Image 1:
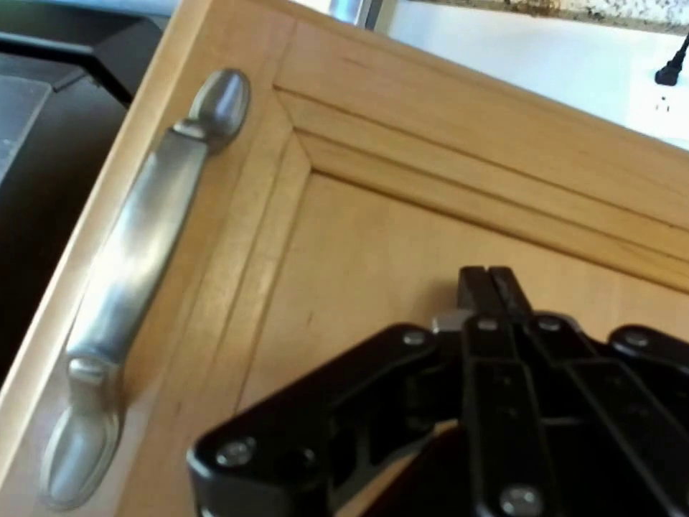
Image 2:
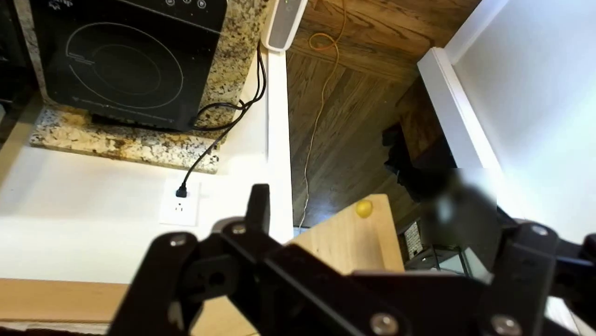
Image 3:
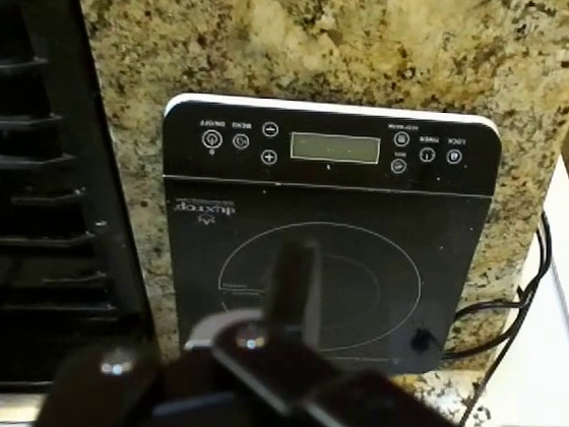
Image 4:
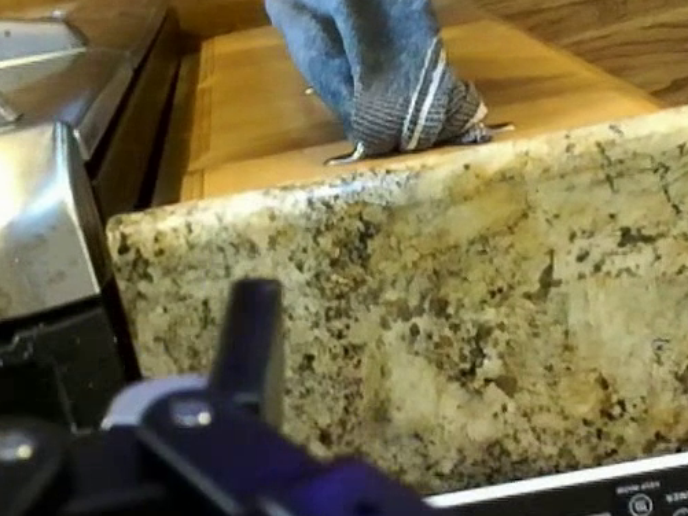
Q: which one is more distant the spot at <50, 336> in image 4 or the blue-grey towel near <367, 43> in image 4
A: It would be the blue-grey towel near <367, 43> in image 4.
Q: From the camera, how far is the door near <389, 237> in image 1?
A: 17.9cm or so.
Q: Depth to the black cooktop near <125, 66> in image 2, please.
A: It's about 65.5cm away.
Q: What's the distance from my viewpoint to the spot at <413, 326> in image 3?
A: It's 80.5cm away.
